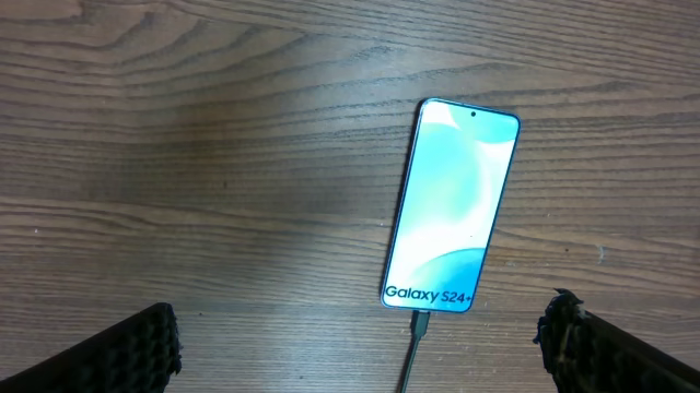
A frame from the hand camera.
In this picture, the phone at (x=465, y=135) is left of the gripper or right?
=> Right, as far as I can tell.
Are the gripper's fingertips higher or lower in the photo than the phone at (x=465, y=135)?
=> The gripper's fingertips are lower in the photo.
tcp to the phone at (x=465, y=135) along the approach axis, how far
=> The phone at (x=465, y=135) is 6.7 in ahead.
